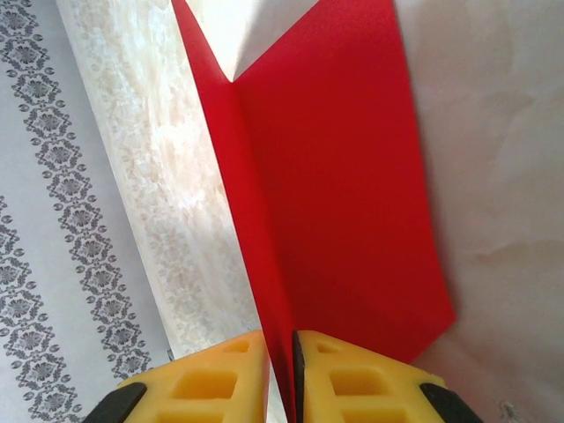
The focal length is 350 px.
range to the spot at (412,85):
3.4 in
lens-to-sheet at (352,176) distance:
4.3 in
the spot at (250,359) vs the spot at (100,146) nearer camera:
the spot at (250,359)
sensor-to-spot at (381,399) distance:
2.3 in
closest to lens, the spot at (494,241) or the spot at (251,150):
the spot at (494,241)
